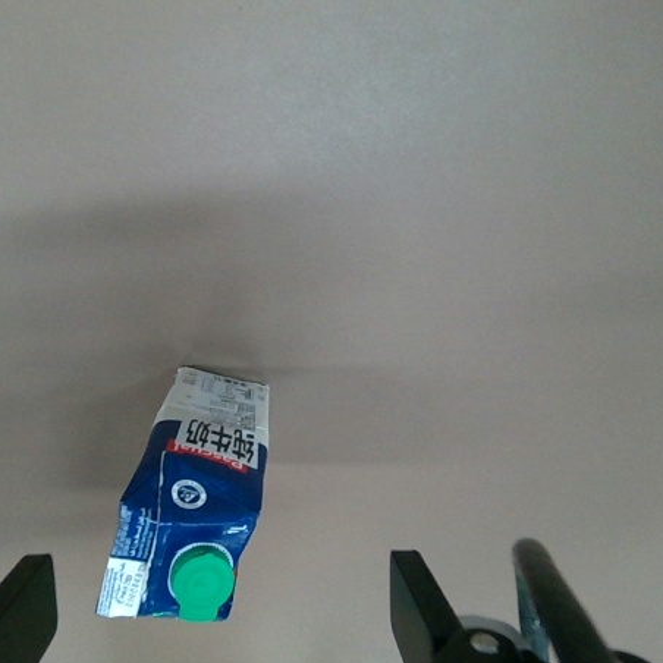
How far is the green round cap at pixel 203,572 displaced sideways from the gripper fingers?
left by 0.6 in
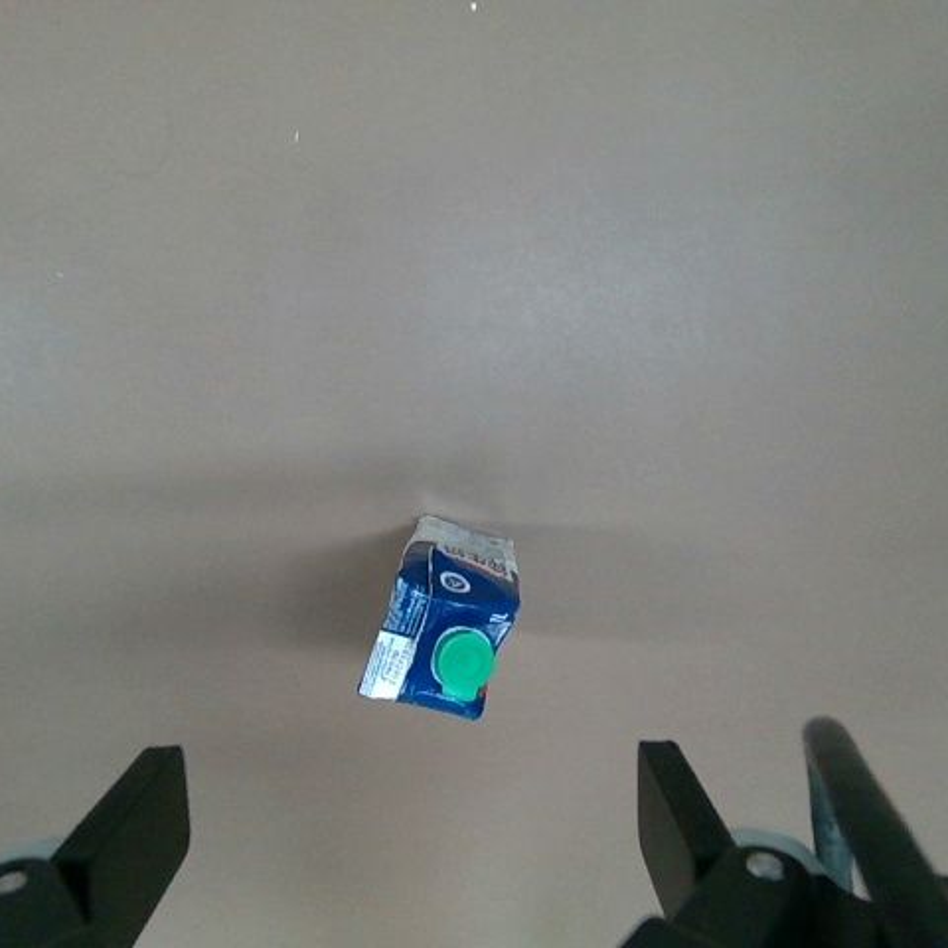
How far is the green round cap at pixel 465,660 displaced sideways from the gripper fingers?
right by 0.6 in
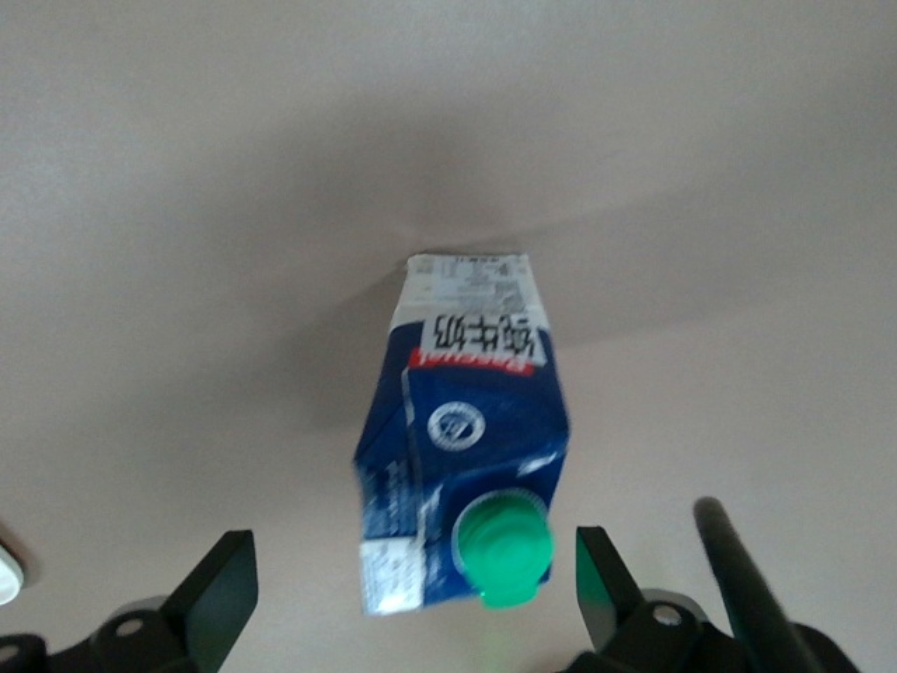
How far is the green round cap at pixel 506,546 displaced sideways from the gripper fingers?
right by 1.1 in
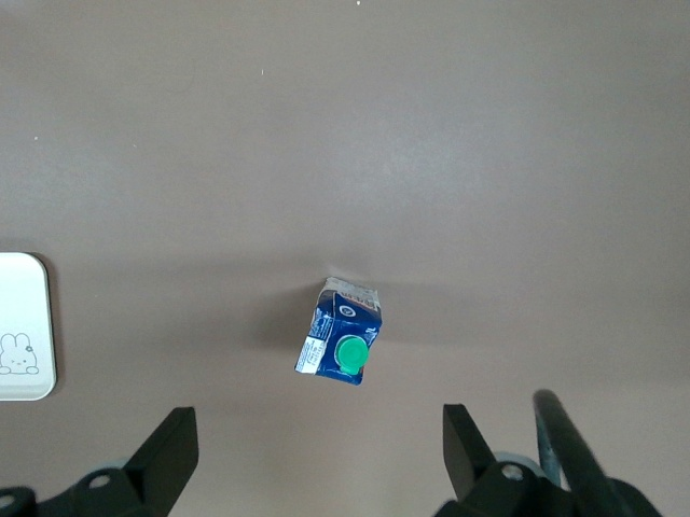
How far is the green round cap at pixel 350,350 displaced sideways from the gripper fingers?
right by 0.6 in
